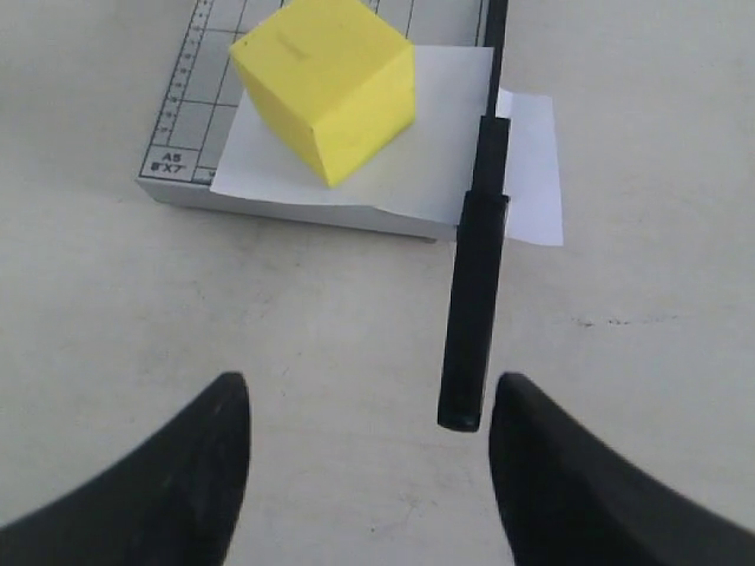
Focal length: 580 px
Input: move needed by the fingertips to reach the yellow cube, gripper frame
(Unit: cm)
Output: left 1.8cm, up 6.2cm, forward 16.8cm
Input: move needed by the fingertips to reach the paper at column 418, row 179, gripper frame
(Unit: cm)
Output: right 2.6cm, up 0.7cm, forward 19.4cm
